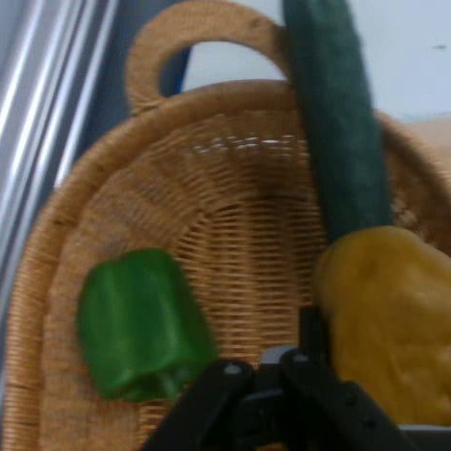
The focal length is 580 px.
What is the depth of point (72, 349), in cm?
34.1
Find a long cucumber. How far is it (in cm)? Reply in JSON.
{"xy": [338, 126], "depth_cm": 27.3}
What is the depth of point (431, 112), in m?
0.380
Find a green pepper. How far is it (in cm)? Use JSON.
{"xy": [142, 325], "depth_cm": 31.7}
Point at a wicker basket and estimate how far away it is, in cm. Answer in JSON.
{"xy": [230, 221], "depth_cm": 38.0}
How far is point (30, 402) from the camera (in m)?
0.317
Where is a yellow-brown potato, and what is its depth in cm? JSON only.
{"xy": [404, 323], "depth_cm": 15.1}
